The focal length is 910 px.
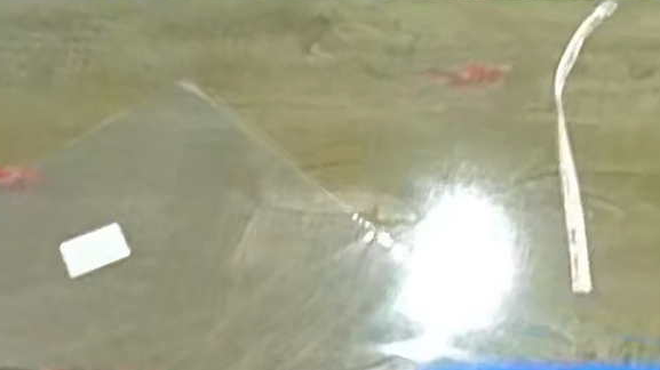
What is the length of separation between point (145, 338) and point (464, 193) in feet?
0.725

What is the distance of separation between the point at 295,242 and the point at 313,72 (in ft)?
0.572

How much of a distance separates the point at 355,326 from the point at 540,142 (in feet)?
0.631

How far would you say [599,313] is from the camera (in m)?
0.528

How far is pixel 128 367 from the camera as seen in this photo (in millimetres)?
510

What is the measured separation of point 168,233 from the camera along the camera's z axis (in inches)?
22.75

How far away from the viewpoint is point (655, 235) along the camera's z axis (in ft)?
1.848

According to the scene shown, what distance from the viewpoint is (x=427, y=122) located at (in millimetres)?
642

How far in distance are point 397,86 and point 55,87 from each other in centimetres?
25.9

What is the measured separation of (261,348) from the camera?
516 mm

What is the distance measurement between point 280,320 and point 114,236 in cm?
12.7

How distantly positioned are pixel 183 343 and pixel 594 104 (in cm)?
32.8

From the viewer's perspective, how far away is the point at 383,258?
0.554 m

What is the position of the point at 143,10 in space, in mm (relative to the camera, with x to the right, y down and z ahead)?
(-150, -140, 719)

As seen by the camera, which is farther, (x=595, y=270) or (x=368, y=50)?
(x=368, y=50)

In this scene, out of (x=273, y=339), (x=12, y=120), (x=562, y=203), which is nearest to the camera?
(x=273, y=339)

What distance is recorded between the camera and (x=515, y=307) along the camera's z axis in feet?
1.742

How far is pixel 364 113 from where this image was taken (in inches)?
25.84

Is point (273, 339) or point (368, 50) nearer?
point (273, 339)

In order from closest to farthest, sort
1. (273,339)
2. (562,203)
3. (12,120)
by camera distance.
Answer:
(273,339) → (562,203) → (12,120)

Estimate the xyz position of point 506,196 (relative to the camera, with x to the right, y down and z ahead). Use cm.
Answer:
(11.2, 0.8, 58.5)

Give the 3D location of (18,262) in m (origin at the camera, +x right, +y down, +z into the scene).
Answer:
(-0.198, 0.049, 0.567)

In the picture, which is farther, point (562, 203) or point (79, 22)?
point (79, 22)
